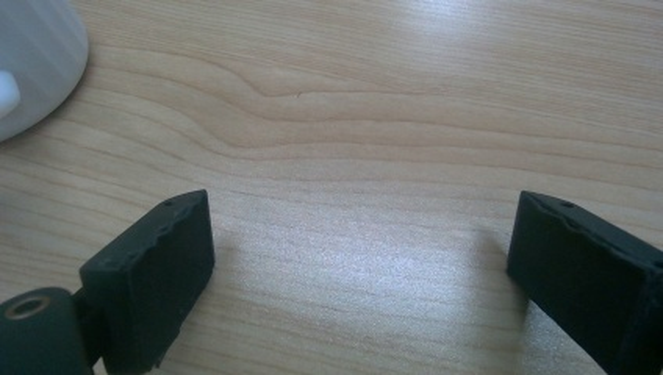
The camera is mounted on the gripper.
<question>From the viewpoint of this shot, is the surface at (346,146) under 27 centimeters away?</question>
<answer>Yes.</answer>
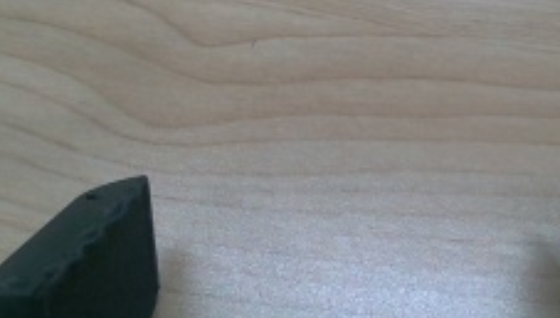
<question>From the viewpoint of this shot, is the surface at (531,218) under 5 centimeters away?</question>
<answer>No.</answer>
